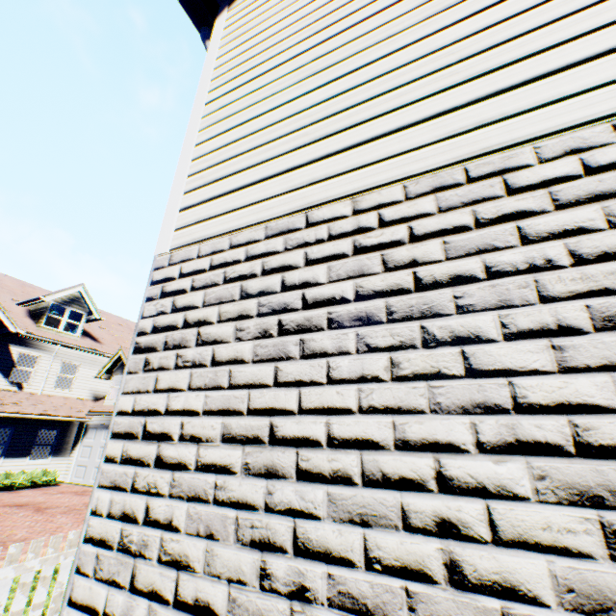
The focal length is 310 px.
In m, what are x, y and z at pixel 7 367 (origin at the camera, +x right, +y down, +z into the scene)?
(-14.56, 2.86, 14.91)

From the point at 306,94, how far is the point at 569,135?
156 cm

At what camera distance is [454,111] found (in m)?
1.50

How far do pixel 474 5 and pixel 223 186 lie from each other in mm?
1774

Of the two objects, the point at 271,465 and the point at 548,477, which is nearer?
the point at 548,477

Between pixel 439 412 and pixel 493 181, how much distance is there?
966 mm

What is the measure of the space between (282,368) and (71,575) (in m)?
1.49

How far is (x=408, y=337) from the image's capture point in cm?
119

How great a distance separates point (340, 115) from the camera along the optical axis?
186 centimetres

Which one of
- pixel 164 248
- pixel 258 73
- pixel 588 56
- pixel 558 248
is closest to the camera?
pixel 558 248

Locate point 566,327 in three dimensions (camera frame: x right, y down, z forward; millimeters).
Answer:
(828, 63, 987)

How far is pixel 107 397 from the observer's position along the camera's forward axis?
17422 mm

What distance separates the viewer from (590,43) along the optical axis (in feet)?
4.33

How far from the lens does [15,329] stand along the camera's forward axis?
1409 cm

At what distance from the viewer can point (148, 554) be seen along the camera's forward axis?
4.35 feet

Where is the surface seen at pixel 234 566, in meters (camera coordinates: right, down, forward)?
(-0.28, 0.97, 1.16)

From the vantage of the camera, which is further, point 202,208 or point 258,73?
point 258,73

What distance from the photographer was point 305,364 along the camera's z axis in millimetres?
1341

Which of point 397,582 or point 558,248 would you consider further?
point 558,248

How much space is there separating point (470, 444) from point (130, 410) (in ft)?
5.47

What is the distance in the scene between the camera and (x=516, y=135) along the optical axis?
1.31 m

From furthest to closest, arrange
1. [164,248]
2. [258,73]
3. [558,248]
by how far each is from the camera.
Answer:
[258,73], [164,248], [558,248]

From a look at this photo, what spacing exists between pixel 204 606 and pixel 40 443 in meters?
20.8
